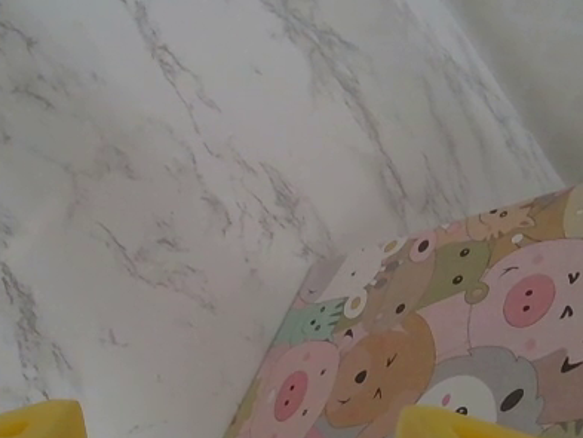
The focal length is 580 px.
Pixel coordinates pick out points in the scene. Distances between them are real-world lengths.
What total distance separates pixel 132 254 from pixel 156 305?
29 mm

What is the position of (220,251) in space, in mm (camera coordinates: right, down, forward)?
(-42, 19, 335)

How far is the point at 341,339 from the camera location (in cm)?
29.8

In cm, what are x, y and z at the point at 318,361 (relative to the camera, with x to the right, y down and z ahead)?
(1.3, 7.4, 29.7)

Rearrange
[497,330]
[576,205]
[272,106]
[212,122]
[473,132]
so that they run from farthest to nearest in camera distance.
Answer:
[473,132] → [272,106] → [212,122] → [576,205] → [497,330]

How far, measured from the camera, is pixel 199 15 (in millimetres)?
374

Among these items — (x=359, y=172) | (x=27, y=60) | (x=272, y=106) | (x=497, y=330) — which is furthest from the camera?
(x=359, y=172)

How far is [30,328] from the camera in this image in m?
0.251

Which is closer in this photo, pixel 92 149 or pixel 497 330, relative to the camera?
pixel 497 330

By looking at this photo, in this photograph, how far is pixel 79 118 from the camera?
0.974 ft

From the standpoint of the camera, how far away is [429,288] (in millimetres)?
280

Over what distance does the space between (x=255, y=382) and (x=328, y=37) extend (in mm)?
273

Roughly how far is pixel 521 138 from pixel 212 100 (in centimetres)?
40.4

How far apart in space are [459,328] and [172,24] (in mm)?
245

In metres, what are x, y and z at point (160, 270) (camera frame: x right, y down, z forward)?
(-0.070, 0.028, 0.305)

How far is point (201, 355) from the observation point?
0.308 m

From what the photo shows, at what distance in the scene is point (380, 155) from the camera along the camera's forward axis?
1.526 ft

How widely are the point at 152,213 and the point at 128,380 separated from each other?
0.090 meters

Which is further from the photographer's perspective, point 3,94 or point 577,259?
point 3,94

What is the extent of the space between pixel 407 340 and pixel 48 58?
227 millimetres

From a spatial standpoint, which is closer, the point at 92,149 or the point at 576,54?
the point at 92,149

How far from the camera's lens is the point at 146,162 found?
318 mm

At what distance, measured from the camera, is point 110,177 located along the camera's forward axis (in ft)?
0.984
